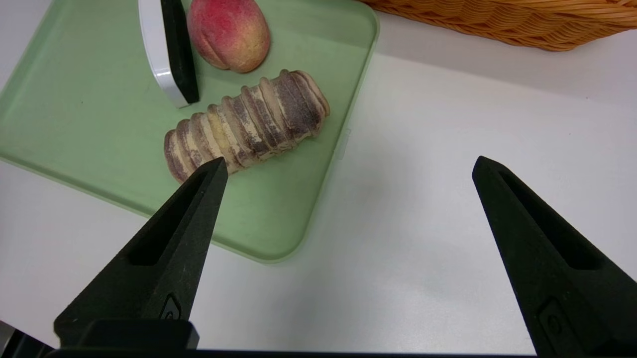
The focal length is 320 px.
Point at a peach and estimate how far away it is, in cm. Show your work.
Position in the image: (229, 31)
Opposite edges: (189, 36), (269, 36)
Size in the image = 269 - 189 = 80 px
True size ≈ 7.1 cm
Depth = focal length · true size / size in the image = 320 · 7.1 / 80 = 28.4 cm
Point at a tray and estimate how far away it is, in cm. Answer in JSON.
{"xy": [89, 115], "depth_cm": 34.6}
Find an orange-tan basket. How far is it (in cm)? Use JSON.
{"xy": [554, 25], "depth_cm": 24.9}
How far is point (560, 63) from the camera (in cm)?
29.2
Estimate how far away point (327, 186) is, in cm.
29.5
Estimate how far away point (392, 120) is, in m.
0.301
